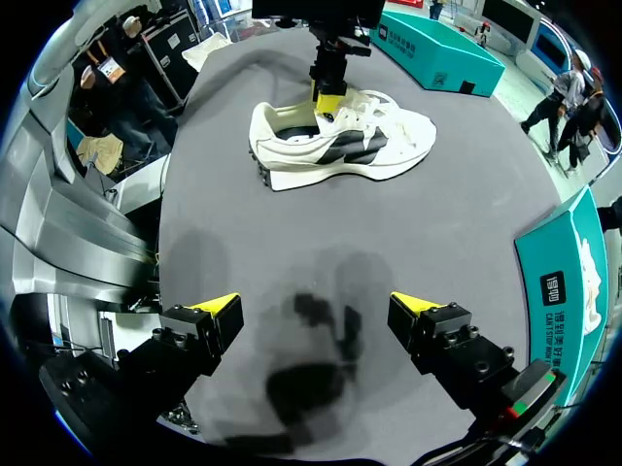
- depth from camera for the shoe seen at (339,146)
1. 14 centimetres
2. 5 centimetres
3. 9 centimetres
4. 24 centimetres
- 4. 24 centimetres
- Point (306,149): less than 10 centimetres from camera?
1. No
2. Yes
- 1. No
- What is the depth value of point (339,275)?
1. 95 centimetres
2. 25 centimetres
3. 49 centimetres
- 2. 25 centimetres
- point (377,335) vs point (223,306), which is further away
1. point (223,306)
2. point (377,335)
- 2. point (377,335)
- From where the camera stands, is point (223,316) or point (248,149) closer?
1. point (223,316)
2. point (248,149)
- 1. point (223,316)
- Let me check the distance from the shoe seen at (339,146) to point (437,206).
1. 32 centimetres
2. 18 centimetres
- 2. 18 centimetres
